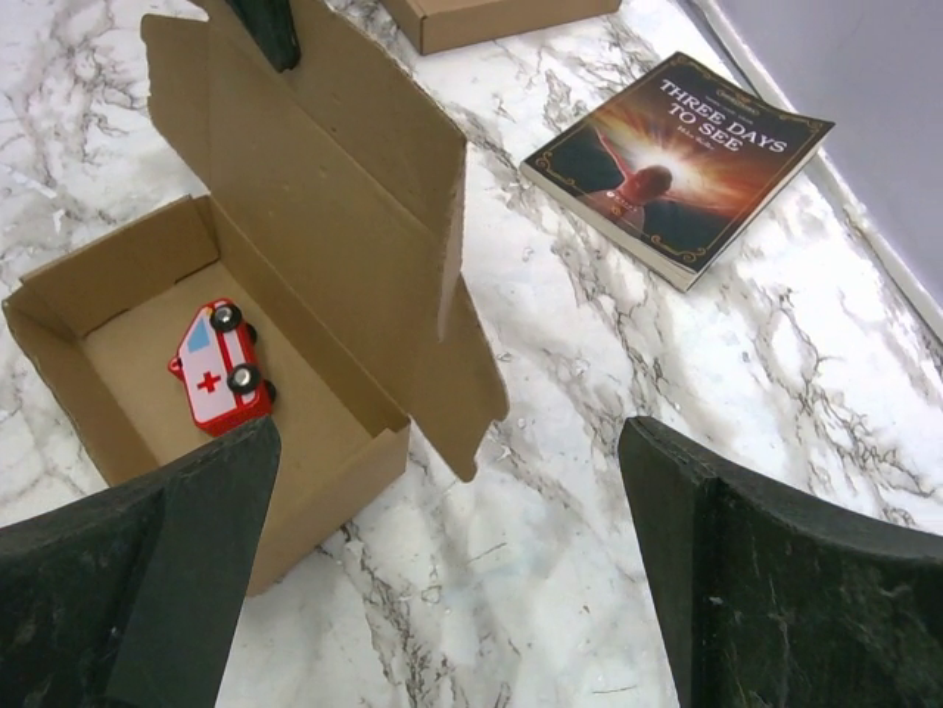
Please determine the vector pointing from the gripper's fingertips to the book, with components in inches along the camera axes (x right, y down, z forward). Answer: (5.9, -6.2, 10.6)
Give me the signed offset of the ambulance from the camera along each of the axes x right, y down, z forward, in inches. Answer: (-5.2, 0.1, 11.5)
